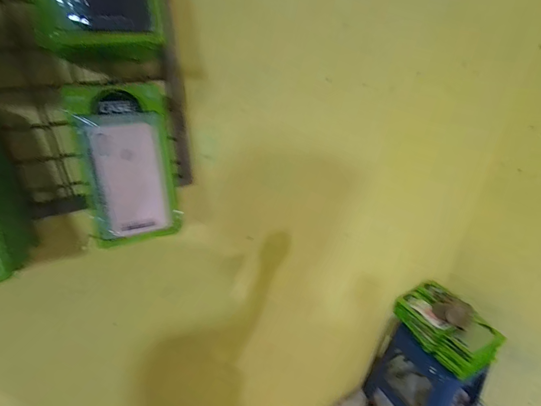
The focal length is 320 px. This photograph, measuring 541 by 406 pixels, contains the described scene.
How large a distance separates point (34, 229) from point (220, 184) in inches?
12.86

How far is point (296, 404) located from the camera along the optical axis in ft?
3.958

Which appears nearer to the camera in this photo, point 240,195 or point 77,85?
point 77,85

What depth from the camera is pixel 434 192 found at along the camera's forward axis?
1389mm

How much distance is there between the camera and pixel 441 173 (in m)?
1.354

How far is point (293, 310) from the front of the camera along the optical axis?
3.238ft

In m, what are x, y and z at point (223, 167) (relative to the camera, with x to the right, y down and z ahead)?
(-0.098, -0.074, 0.657)

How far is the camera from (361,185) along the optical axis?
0.945 metres

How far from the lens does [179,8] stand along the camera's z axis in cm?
47.7

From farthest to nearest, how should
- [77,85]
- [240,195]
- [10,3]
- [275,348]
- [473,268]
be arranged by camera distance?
[473,268] → [275,348] → [240,195] → [77,85] → [10,3]

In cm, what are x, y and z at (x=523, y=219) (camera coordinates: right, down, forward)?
(98.4, 6.3, 123.9)

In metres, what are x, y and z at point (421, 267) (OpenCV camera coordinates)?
(0.707, 0.304, 1.492)

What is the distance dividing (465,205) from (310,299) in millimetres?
829

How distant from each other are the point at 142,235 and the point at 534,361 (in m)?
1.650

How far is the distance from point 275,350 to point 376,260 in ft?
1.475

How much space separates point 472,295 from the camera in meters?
1.435

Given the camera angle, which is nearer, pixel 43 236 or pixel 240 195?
pixel 43 236

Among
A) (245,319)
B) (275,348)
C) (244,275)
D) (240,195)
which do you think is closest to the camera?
(240,195)

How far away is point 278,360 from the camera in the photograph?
1.064m

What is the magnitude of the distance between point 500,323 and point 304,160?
1.249 meters

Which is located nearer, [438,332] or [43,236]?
[43,236]

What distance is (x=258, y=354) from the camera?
998mm

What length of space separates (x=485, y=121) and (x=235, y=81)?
1099 millimetres
